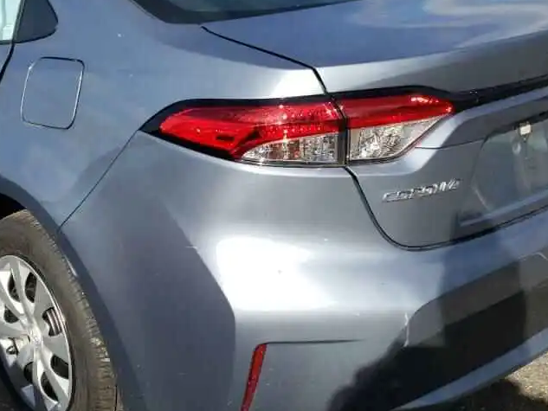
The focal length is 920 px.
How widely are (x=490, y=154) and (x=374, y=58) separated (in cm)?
39

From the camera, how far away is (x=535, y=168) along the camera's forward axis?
94.9 inches

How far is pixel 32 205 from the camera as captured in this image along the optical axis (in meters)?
2.44

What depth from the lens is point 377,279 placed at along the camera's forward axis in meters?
2.10

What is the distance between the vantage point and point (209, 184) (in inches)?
81.5

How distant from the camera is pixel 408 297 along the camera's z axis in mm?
2112

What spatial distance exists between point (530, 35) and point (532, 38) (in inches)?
0.5

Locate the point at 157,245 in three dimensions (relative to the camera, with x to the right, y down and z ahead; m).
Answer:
(-0.27, 0.09, 2.15)

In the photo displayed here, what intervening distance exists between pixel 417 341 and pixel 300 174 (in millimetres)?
469

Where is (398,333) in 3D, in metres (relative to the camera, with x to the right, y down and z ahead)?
(0.28, 0.29, 2.11)

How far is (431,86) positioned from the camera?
2.11 meters

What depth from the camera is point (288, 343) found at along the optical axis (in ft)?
6.85

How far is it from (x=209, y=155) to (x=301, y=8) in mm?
609

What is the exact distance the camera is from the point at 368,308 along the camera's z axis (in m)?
2.08

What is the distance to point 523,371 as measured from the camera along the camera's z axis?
3134mm

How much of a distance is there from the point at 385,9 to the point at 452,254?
2.29 feet

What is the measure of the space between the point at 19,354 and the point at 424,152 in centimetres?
141

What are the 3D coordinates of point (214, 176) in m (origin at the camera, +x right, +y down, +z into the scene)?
(-0.13, -0.07, 2.06)
